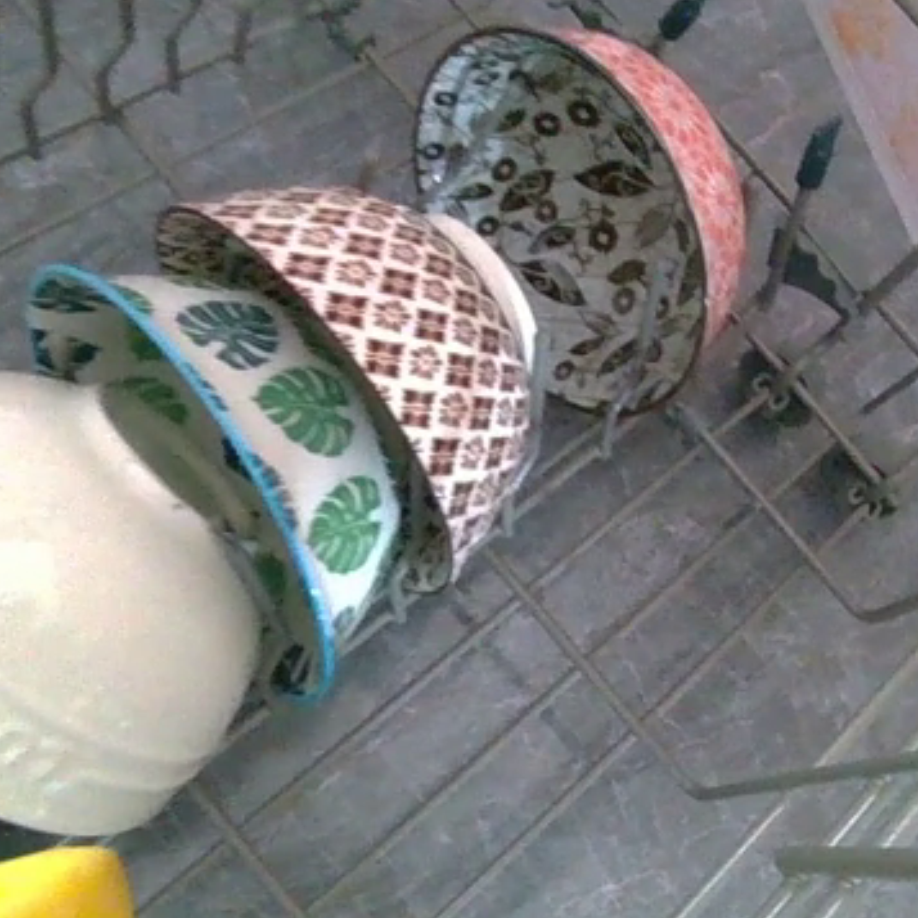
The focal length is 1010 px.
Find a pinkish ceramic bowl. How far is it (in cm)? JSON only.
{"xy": [561, 140], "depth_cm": 32.8}
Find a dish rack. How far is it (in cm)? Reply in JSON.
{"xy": [870, 777], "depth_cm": 21.7}
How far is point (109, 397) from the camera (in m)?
0.218
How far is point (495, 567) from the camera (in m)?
0.347
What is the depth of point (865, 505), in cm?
38.8
